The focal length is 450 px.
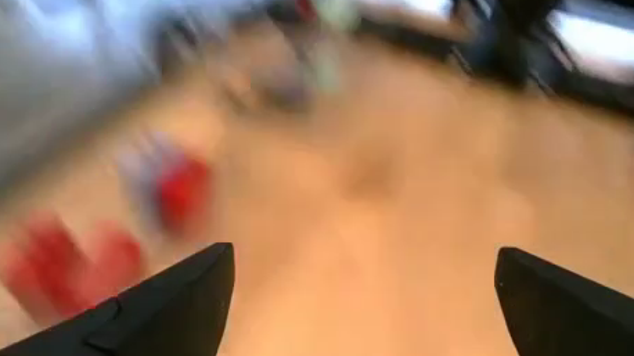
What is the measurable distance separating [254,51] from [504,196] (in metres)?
0.297

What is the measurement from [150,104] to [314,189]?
219 millimetres

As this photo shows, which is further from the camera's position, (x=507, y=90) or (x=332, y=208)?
(x=507, y=90)

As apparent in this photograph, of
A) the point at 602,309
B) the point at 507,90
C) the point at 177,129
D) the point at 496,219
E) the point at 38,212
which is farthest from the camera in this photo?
the point at 507,90

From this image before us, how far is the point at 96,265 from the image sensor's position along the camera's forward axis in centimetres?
28.9

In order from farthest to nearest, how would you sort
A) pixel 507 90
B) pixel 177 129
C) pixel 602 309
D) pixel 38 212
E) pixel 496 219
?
pixel 507 90 → pixel 177 129 → pixel 496 219 → pixel 38 212 → pixel 602 309

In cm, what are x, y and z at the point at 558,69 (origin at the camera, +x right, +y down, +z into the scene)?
(32.9, -14.7, 60.6)

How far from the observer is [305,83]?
496 mm

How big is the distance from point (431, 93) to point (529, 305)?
52.1 centimetres

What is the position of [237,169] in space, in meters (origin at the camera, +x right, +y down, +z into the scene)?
(-0.078, -0.008, 0.442)

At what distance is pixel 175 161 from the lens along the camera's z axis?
1.162ft

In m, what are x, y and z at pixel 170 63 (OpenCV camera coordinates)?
(-0.184, -0.145, 0.567)

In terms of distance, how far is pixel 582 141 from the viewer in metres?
0.535

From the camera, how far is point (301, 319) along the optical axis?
33.1 centimetres

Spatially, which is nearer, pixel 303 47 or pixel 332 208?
pixel 332 208

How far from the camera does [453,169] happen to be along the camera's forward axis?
18.69 inches

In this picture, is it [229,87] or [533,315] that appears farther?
[229,87]

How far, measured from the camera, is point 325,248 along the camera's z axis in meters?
0.381

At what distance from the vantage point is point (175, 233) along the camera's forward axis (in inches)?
14.39

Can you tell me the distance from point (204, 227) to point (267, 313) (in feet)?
0.304

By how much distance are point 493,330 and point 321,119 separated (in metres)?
0.286

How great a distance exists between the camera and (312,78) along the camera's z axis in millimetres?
491

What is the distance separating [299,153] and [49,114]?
267mm
